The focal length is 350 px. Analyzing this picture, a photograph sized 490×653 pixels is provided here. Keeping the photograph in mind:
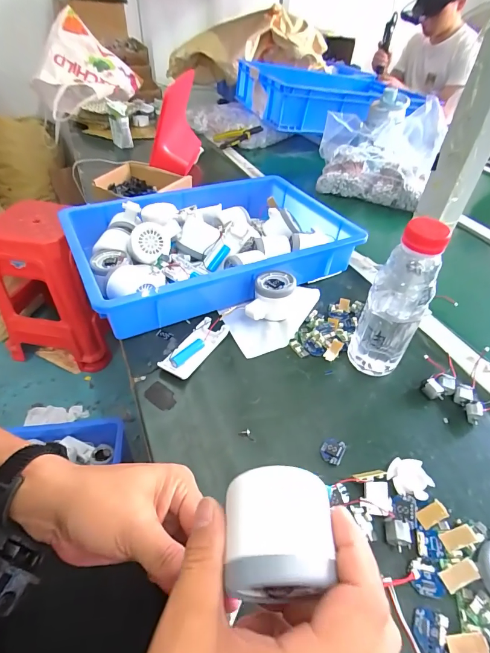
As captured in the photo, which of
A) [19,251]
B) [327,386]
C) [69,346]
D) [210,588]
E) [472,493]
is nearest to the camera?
[210,588]

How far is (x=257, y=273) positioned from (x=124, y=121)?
75.3 centimetres

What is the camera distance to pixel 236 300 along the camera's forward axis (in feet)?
1.71

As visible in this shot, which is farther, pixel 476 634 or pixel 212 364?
pixel 212 364

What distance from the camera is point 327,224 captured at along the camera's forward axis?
63.3 cm

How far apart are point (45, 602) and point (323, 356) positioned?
409 mm

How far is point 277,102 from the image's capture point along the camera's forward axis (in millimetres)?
1047

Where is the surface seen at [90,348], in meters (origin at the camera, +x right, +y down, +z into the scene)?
(-0.556, 0.079, 1.262)

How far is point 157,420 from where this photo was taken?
1.285 ft

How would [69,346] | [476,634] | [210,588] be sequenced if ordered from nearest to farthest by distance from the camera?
[210,588] < [476,634] < [69,346]

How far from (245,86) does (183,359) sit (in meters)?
1.12

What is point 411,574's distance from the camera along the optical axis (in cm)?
29.5

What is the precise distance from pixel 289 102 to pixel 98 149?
57.0 centimetres

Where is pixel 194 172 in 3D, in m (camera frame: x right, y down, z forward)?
(-0.137, -0.418, 0.956)

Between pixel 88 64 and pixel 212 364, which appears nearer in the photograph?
pixel 212 364

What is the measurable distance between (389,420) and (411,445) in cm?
3.3

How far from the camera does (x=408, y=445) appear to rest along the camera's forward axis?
38.4 centimetres

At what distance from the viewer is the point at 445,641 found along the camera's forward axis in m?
0.26

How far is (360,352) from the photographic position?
0.46 metres

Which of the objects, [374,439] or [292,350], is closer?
[374,439]

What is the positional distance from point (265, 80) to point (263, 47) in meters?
0.39

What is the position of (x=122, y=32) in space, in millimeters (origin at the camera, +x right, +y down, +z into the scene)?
(-476, -1138, 1361)

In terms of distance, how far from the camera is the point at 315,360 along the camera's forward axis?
46.6cm
